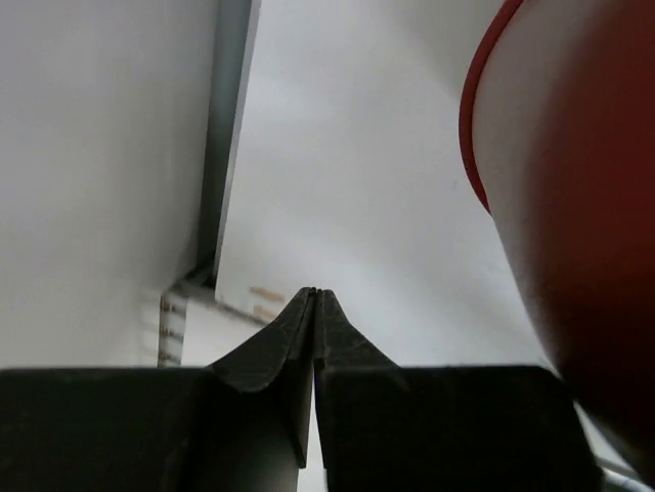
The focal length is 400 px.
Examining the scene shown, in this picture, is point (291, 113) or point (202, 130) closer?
point (291, 113)

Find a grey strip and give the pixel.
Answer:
(230, 123)

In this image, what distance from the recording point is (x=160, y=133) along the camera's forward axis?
0.975 ft

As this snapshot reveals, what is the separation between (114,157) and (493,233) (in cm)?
24.9

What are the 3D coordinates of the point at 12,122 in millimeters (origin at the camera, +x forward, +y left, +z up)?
(190, 152, 62)

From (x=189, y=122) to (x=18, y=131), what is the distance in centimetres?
12.8

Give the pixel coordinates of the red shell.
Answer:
(583, 185)

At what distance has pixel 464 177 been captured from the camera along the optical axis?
236 millimetres

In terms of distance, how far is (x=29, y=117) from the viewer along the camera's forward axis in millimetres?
197

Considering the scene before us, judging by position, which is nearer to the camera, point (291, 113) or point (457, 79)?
point (457, 79)

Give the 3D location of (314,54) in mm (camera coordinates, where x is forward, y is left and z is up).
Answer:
(230, 9, 113)

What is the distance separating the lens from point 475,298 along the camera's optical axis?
26.9cm

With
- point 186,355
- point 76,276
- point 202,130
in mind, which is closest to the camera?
point 76,276

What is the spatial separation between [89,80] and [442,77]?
0.197 metres

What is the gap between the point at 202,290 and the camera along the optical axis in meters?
0.345

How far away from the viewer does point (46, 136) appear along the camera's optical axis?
0.687 ft

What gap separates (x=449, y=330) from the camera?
284mm

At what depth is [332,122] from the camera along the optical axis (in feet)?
0.798

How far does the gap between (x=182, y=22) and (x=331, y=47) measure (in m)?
0.114
